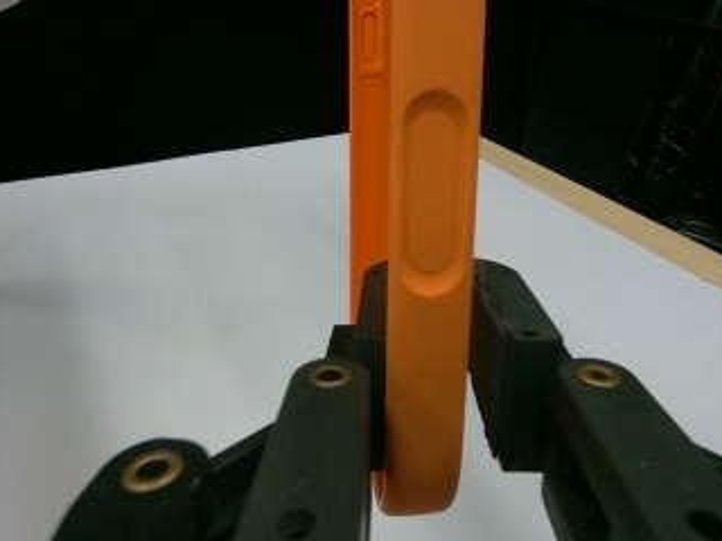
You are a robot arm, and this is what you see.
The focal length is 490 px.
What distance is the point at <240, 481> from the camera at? ~2.5 in.
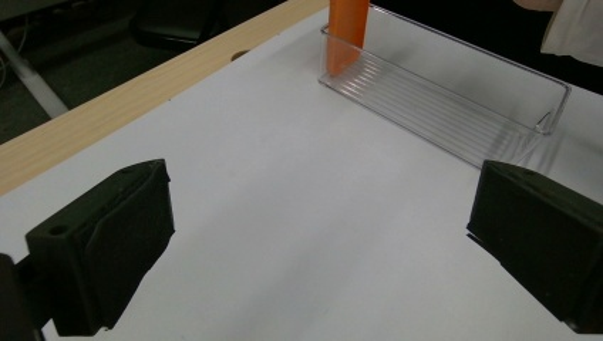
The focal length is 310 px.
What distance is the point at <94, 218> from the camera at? ~2.4 in.
